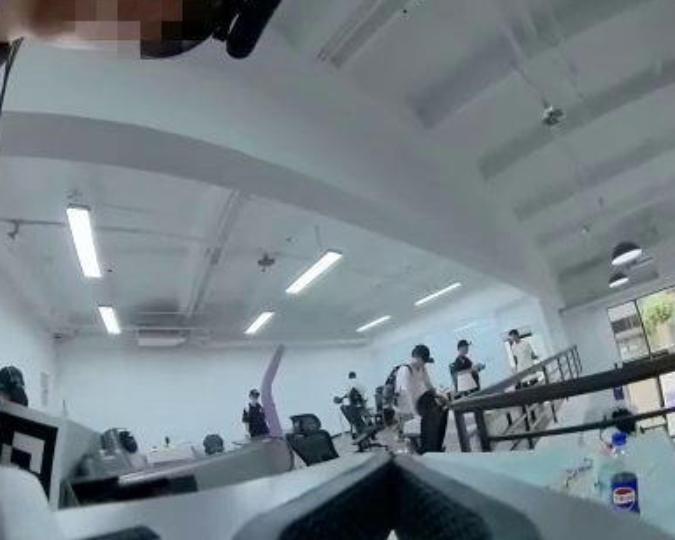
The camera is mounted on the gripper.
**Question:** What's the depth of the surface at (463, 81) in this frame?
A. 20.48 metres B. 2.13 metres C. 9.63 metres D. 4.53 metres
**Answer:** B. 2.13 metres

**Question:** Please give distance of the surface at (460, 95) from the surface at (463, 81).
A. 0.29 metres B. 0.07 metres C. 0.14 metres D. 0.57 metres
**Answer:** C. 0.14 metres

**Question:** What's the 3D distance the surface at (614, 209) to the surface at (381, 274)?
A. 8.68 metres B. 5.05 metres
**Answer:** B. 5.05 metres

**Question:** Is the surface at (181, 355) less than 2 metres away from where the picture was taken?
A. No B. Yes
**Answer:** A. No

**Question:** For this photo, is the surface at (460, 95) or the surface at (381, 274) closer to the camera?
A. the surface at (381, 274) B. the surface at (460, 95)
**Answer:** B. the surface at (460, 95)

